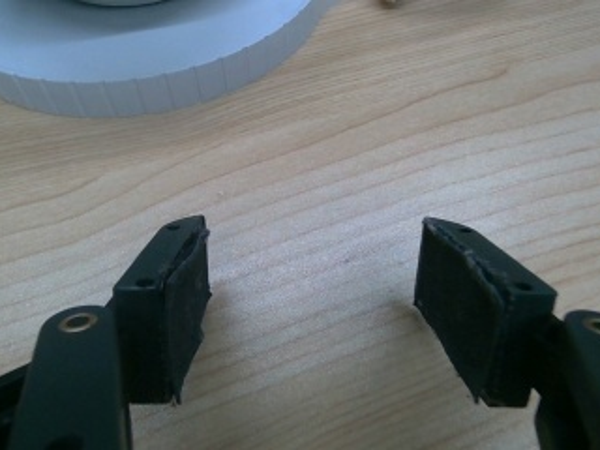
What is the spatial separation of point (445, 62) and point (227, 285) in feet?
0.408

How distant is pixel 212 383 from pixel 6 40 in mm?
143

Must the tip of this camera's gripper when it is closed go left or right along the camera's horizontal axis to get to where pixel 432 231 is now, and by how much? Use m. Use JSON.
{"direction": "right", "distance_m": 0.026}

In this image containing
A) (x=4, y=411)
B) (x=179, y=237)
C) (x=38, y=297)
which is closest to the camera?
(x=4, y=411)

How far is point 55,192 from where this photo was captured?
124 mm

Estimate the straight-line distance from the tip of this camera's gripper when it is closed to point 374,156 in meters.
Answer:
0.045

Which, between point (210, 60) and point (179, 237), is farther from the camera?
point (210, 60)

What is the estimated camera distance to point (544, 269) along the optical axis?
0.120m

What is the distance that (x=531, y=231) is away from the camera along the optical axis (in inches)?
4.98

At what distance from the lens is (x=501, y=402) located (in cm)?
7.3

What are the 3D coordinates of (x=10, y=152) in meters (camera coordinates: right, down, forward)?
(-0.098, -0.025, 0.131)

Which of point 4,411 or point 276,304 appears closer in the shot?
point 4,411

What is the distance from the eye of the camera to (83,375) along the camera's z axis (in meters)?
0.053

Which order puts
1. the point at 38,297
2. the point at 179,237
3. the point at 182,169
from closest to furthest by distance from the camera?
the point at 179,237
the point at 38,297
the point at 182,169

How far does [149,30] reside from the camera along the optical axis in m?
0.147

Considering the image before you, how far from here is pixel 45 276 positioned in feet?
0.361

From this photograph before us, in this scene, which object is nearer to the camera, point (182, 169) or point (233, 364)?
point (233, 364)

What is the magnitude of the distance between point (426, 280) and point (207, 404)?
2.33 inches

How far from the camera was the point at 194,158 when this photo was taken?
0.134 m

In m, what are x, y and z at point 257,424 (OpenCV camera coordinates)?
(-0.010, 0.047, 0.095)

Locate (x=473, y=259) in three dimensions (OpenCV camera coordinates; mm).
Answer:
(31, 6, 76)

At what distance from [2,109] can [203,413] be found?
0.428 ft

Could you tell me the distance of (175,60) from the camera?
138 mm

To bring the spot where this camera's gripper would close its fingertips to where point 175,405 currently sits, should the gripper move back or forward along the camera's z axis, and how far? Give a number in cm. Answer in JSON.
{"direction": "back", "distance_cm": 1.8}

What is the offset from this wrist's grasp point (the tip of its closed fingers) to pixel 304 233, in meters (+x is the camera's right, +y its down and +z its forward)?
(-0.001, -0.005, 0.008)

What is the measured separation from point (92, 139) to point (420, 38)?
0.136m

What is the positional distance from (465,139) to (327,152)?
4.9cm
